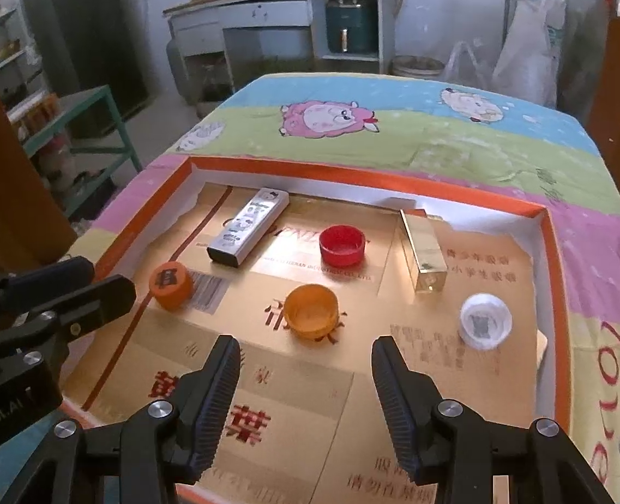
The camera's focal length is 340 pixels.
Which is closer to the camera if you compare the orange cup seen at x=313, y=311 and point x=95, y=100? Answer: orange cup seen at x=313, y=311
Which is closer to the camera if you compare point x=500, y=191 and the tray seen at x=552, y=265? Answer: tray seen at x=552, y=265
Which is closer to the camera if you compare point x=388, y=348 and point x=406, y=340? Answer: point x=388, y=348
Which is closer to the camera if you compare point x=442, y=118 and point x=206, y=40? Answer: point x=442, y=118
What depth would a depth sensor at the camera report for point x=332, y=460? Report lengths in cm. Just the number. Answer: 14.1
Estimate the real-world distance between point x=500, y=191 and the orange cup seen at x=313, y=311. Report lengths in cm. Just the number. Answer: 20.5
